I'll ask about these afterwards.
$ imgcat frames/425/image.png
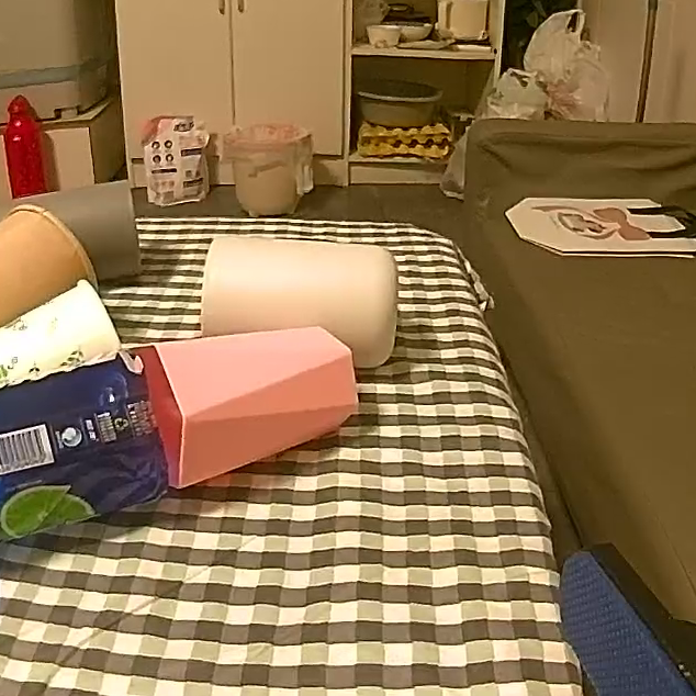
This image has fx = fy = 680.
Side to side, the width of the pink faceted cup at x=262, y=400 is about 55 millimeters.
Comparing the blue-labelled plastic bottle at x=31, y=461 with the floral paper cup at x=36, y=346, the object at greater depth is the floral paper cup.
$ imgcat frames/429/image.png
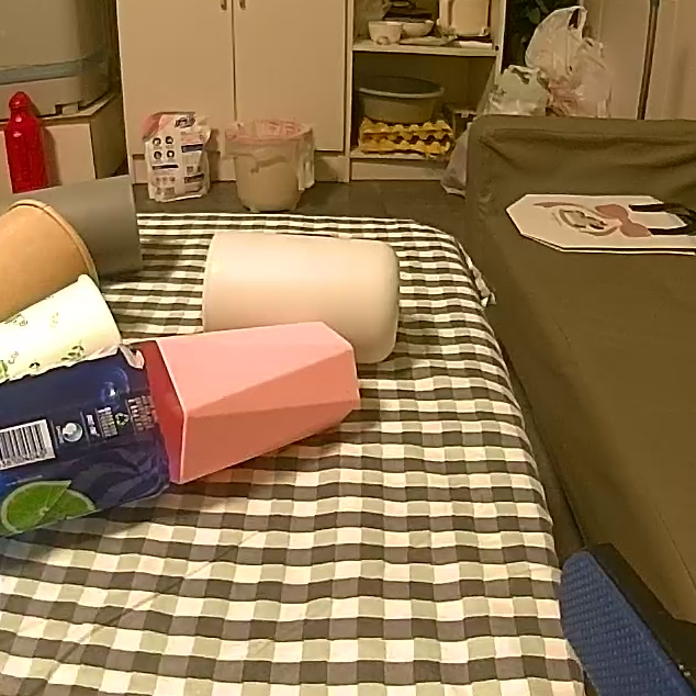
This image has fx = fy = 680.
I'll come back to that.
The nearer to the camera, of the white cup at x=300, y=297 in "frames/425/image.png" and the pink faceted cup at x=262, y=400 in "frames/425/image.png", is the pink faceted cup.
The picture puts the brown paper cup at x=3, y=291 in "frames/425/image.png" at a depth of 342 millimeters.
